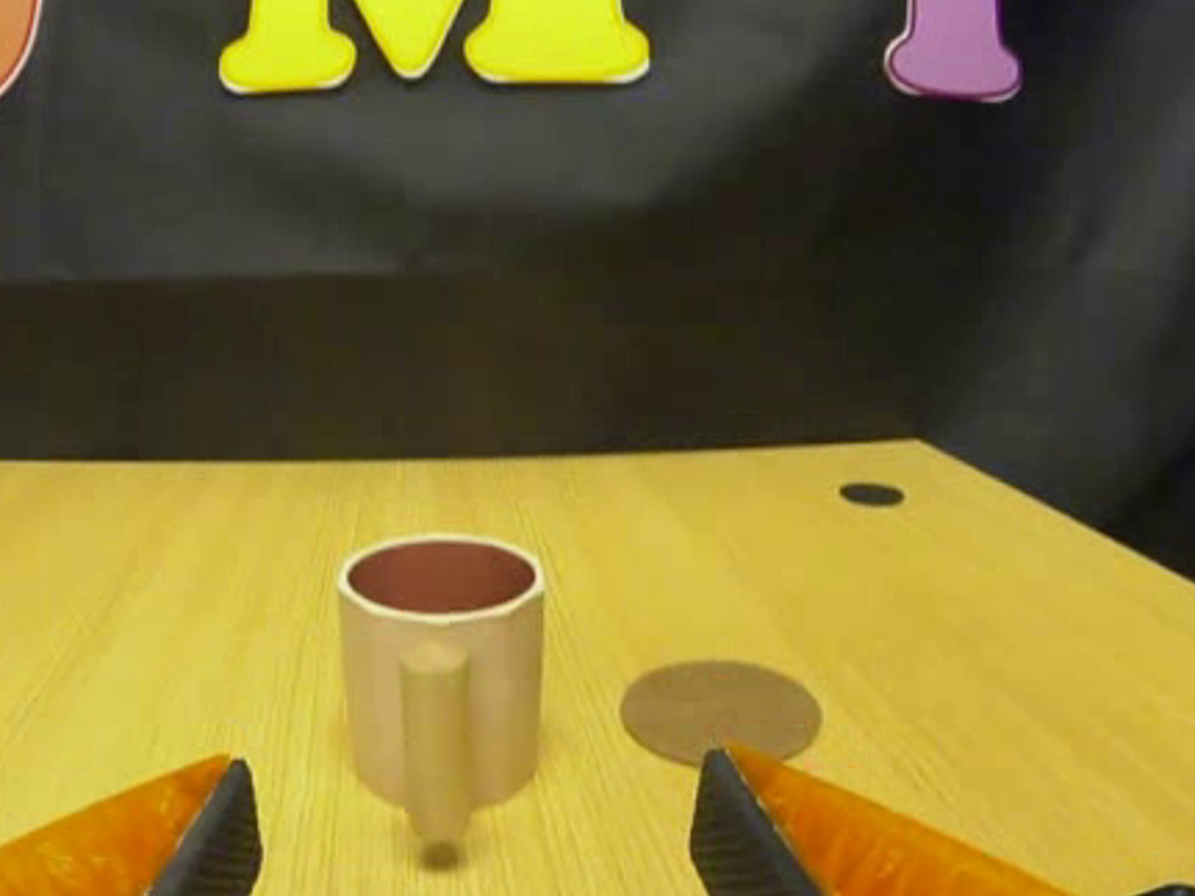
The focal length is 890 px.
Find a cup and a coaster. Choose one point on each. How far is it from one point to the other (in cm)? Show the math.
Cup: pixel (425, 728), depth ≈ 25.3 cm
Coaster: pixel (697, 705), depth ≈ 35.8 cm
Offset across the image ≈ 11.5 cm
Depth offset = 35.8 - 25.3 = 10.5 cm
Total distance = √(offset across the image² + depth offset²) = √(11.5² + 10.5²) = 15.6 cm
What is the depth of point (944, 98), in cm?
67.2
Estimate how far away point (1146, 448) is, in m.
0.69
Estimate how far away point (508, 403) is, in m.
0.73
